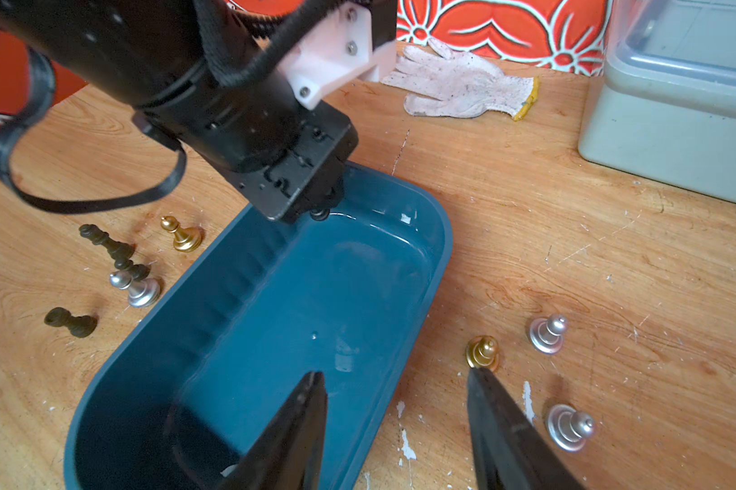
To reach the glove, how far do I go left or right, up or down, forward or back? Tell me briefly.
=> 92 millimeters right, 46 millimeters up and 375 millimeters forward in the gripper frame.
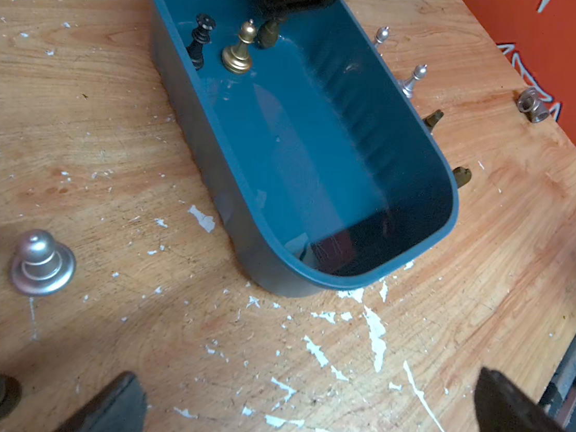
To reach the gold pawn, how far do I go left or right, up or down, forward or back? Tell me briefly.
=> 56 millimeters left, 51 millimeters up and 236 millimeters forward in the gripper frame.
